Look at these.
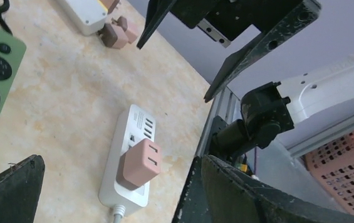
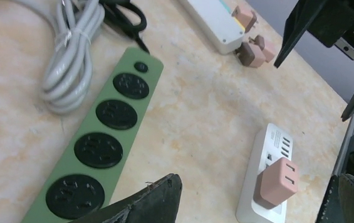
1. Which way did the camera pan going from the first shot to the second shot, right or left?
left
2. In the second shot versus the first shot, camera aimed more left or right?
left
